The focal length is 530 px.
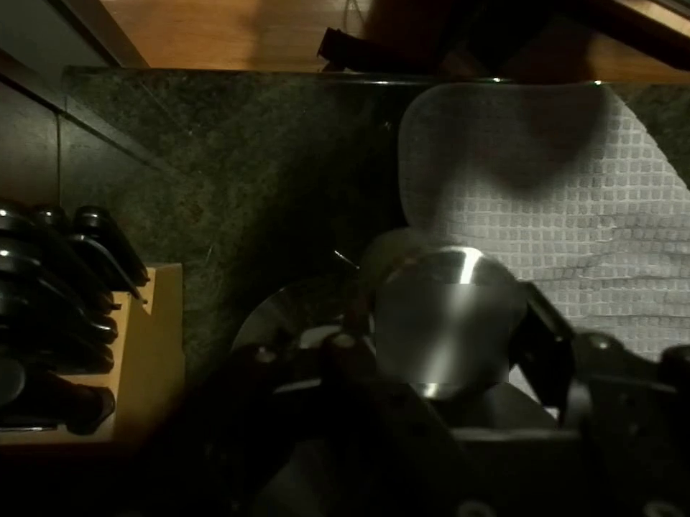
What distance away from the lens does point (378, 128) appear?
526 mm

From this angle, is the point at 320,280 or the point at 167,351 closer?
the point at 167,351

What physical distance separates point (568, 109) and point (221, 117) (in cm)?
34.6

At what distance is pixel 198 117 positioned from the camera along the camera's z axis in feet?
1.678

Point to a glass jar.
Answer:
[444,329]

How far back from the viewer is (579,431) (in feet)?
0.327

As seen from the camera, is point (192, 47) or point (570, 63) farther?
point (570, 63)

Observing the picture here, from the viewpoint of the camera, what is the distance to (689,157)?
1.889 ft

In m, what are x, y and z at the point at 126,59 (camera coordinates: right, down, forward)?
(-0.331, -0.302, 0.795)

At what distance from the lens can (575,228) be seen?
0.540 metres

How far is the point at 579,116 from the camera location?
53.2 cm

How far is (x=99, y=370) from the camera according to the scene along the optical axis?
0.940ft

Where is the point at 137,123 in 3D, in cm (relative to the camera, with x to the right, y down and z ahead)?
(-20.0, -13.0, 50.8)

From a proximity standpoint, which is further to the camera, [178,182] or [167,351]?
[178,182]

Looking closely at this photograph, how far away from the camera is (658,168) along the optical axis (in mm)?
535

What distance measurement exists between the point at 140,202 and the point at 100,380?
25.5 cm

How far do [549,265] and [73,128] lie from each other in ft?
1.600

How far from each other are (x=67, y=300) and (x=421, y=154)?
361 mm
